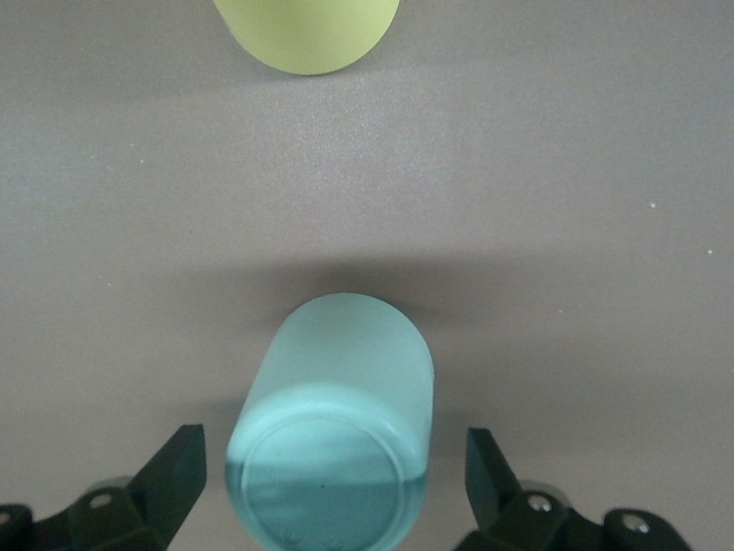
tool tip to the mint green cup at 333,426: 5.5 centimeters.
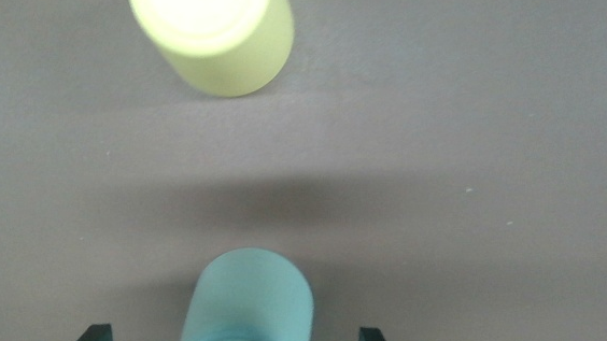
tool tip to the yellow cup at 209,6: 12.8 centimeters.
